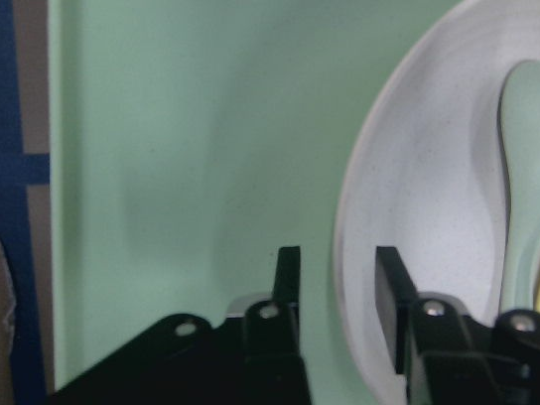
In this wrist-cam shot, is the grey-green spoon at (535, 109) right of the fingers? yes
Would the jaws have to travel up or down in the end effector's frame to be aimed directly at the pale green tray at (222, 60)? up
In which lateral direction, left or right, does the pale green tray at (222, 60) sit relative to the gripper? left
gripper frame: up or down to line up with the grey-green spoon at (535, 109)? up
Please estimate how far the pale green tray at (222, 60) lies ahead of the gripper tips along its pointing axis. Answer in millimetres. 14 mm
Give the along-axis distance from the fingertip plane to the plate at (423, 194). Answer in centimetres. 3.8 cm
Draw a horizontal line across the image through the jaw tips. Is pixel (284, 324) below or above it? below
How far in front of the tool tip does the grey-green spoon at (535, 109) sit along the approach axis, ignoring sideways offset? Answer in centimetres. 4.1 cm
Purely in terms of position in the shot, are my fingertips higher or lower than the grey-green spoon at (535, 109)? lower
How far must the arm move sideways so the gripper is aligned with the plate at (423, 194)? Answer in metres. right by 0.036 m
